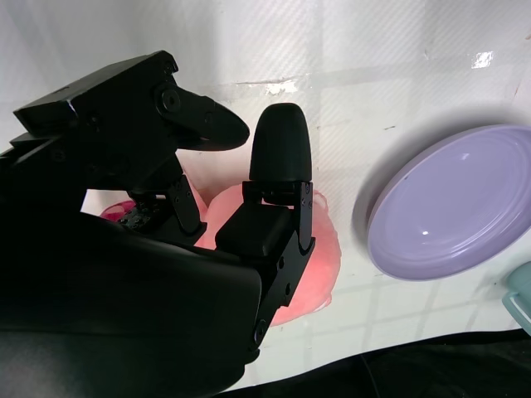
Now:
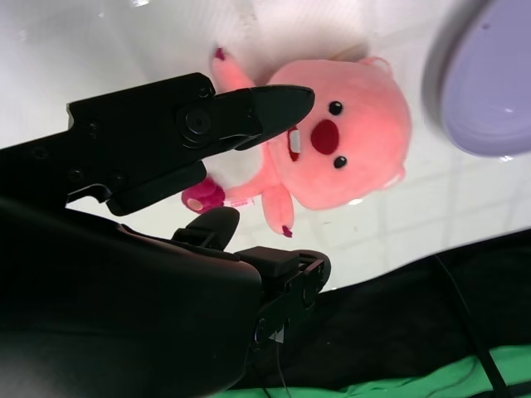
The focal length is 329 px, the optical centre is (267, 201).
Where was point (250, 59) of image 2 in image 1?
[200, 171]
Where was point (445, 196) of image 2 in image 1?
[367, 305]
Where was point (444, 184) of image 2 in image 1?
[366, 295]
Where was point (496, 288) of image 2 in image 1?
[409, 386]
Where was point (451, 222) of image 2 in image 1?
[371, 328]
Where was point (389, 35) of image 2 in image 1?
[328, 171]
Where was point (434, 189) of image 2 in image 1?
[357, 299]
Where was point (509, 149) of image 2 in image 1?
[421, 275]
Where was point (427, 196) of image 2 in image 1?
[351, 304]
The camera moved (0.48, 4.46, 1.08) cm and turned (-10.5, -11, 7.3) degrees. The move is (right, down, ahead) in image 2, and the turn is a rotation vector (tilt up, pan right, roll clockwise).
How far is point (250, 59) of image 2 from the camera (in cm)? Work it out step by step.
Match in image 1: (200, 171)
Lens distortion: small
With the camera's turn undone = (200, 171) rotated by (10.5, 11, -7.3) degrees = (256, 115)
Parallax in y = 115 − 59 = 56 px
Pixels from centre = 115 − 201 = -86 px
Depth = (focal length × move down − pixels from centre × move ahead) / parallax = (329 × 4.46 − (-86) × 1.08) / 56 = (1467.34 − (-92.88)) / 56 = 1560.22 / 56 = 27.9 cm
